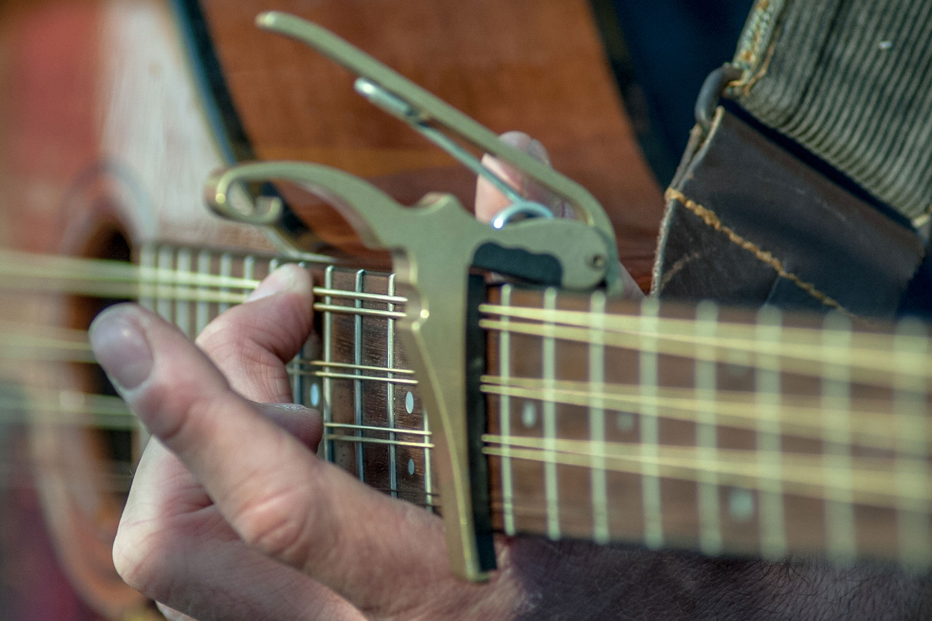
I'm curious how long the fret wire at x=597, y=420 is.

4.8 centimetres

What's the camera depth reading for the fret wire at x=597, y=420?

29.2 centimetres

